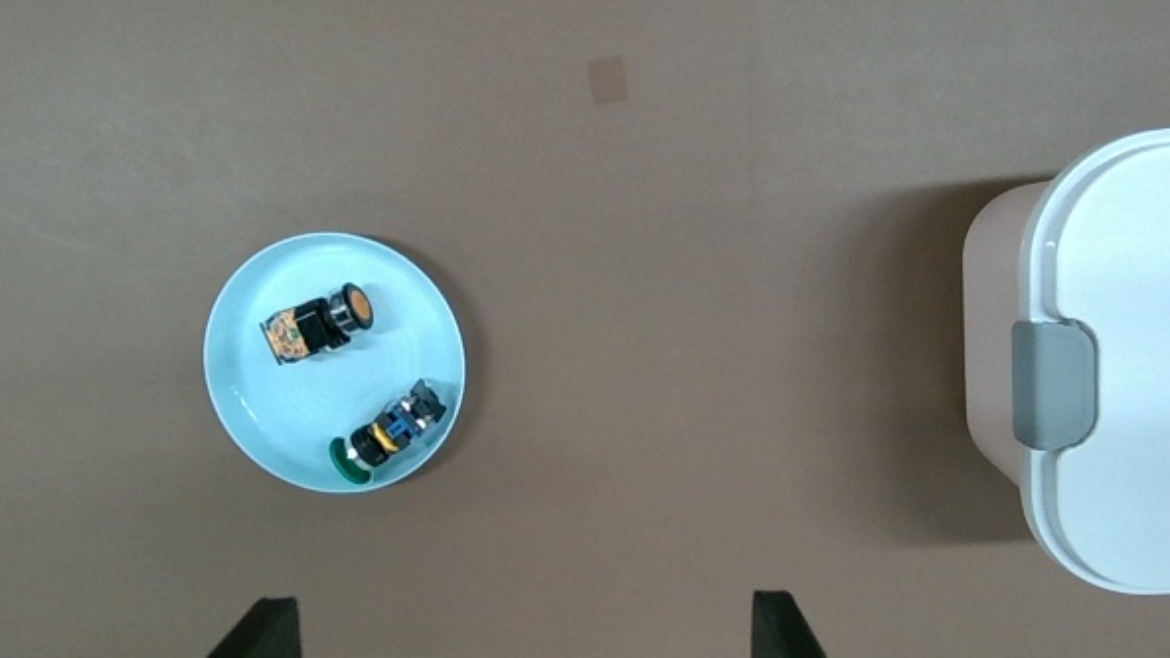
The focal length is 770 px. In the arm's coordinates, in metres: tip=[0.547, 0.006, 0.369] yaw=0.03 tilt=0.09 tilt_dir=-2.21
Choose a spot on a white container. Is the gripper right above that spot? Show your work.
White container: at (1084, 261)
Where the gripper would land: (593, 324)
Gap right in the image ≈ 0.244 m
Gap up in the image ≈ 0.053 m
Image right, in the arm's axes = (cos(yaw), sin(yaw)) = (cos(0.03), sin(0.03)) = (1.000, 0.030)
Image up, in the arm's axes = (-sin(yaw), cos(yaw)) = (-0.030, 1.000)
Move = gap right × image right + gap up × image up = 0.244 × (1.000, 0.030) + 0.053 × (-0.030, 1.000) = (0.242, 0.060) m
Goal = tip + move = (0.547, 0.006) + (0.242, 0.060) = (0.789, 0.066) m
Length of the move = √(0.242² + 0.060²) = 0.249 m
Lined up (within 0.02 m)? 0.249 ≥ 0.02, so no
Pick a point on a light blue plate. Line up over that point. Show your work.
Light blue plate: at (281, 413)
Where the gripper would land: (593, 324)
Gap right in the image ≈ -0.227 m
Gap up in the image ≈ -0.062 m
Image right, in the arm's axes = (cos(yaw), sin(yaw)) = (cos(0.03), sin(0.03)) = (1.000, 0.030)
Image up, in the arm's axes = (-sin(yaw), cos(yaw)) = (-0.030, 1.000)
Move = gap right × image right + gap up × image up = -0.227 × (1.000, 0.030) + (-0.062) × (-0.030, 1.000) = (-0.225, -0.069) m
Goal = tip + move = (0.547, 0.006) + (-0.225, -0.069) = (0.322, -0.063) m
Length of the move = √((-0.225)² + (-0.069)²) = 0.235 m
Lined up before moving (within 0.02 m)? 0.235 ≥ 0.02, so no
